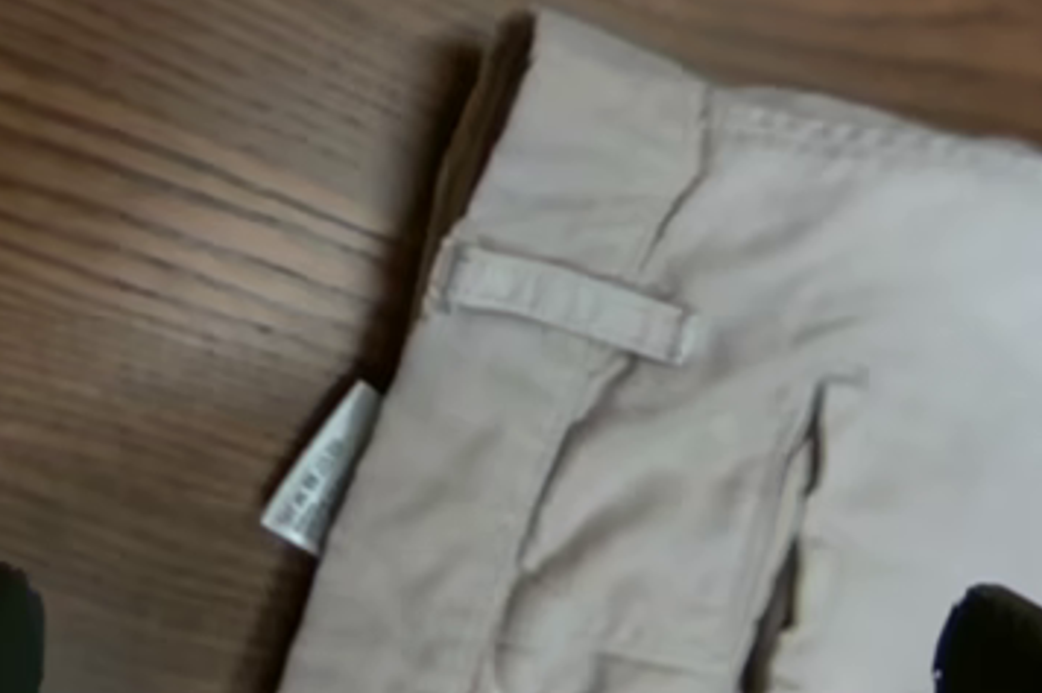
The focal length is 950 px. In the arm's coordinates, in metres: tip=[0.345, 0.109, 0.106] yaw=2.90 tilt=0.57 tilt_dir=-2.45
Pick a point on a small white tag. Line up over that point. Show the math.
Small white tag: at (302, 504)
Where the gripper would land: (306, 440)
Gap right in the image ≈ 0.000 m
Gap up in the image ≈ -0.013 m
Image right, in the arm's axes = (cos(yaw), sin(yaw)) = (cos(2.90), sin(2.90)) = (-0.971, 0.239)
Image up, in the arm's axes = (-sin(yaw), cos(yaw)) = (-0.239, -0.971)
Move = gap right × image right + gap up × image up = 0.000 × (-0.971, 0.239) + (-0.013) × (-0.239, -0.971) = (0.003, 0.013) m
New position = tip + move = (0.345, 0.109) + (0.003, 0.013) = (0.348, 0.122) m
Length of the move = √(0.003² + 0.013²) = 0.013 m
Lined up to begin with (within 0.02 m)? 0.013 < 0.02, so yes
